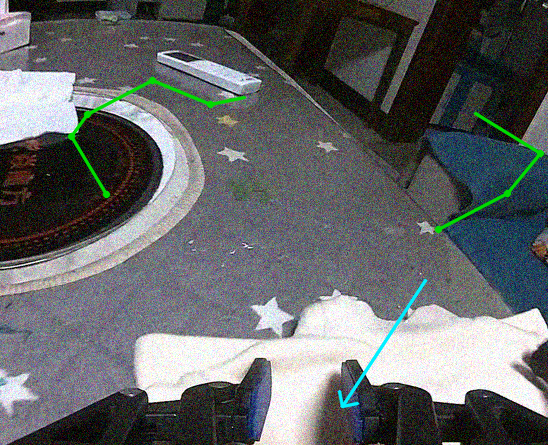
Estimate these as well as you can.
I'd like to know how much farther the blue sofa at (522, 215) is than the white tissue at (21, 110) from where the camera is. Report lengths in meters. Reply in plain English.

Around 0.839 m deeper.

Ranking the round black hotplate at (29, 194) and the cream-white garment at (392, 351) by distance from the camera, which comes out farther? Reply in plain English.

The round black hotplate, by depth.

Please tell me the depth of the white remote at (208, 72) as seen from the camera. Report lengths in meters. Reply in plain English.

Close to 0.490 m.

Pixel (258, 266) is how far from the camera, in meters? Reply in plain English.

Somewhere near 0.249 m.

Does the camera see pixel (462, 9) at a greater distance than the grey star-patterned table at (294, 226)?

yes

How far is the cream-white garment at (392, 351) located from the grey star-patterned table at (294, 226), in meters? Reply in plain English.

About 0.132 m.

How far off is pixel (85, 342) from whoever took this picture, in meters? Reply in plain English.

Its depth is about 0.176 m.

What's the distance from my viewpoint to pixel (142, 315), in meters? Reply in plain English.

The camera is 0.198 m from pixel (142, 315).

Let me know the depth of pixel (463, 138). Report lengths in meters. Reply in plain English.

The depth is 1.080 m.

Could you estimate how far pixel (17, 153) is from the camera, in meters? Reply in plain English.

0.293 m.

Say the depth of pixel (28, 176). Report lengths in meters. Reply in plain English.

0.272 m, roughly.

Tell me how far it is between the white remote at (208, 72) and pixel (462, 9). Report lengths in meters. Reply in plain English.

Looks like 2.126 m.

